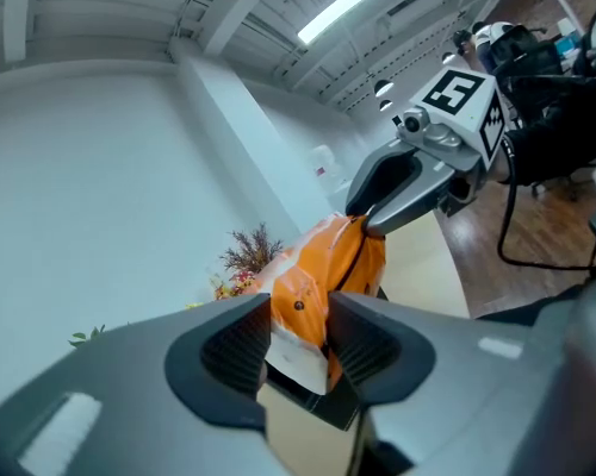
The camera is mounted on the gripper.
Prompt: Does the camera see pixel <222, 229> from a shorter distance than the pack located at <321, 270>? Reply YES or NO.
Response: NO

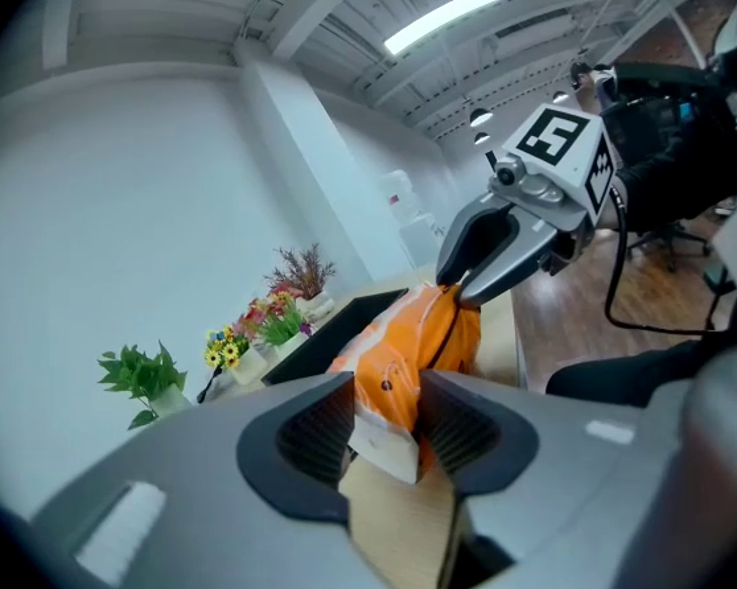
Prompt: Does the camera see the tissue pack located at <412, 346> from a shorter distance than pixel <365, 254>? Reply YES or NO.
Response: YES

